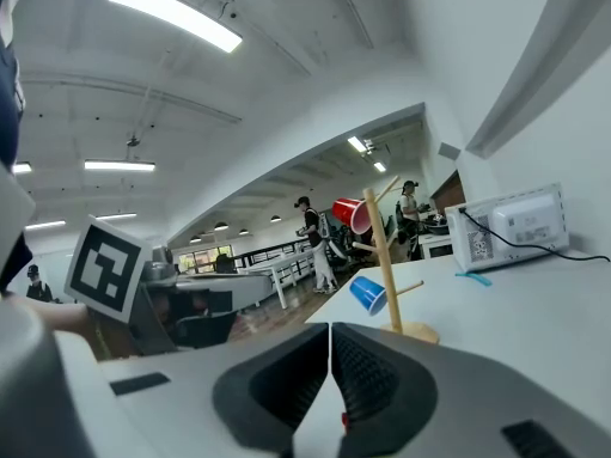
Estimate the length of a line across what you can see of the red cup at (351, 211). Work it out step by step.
Actual size ≈ 6.5 cm
Endpoints: (351, 199), (351, 230)
Apparent size = 230 − 199 = 31 px
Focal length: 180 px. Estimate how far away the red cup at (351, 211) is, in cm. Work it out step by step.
Depth = focal length × actual size ÷ apparent size = 180 × 6.5 ÷ 31 = 37.7 cm
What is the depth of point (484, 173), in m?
1.311
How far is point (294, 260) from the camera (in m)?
3.259
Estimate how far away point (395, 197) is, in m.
5.951
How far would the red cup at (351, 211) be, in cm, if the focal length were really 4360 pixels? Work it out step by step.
Depth = focal length × actual size ÷ apparent size = 4360 × 6.5 ÷ 31 = 914.2 cm
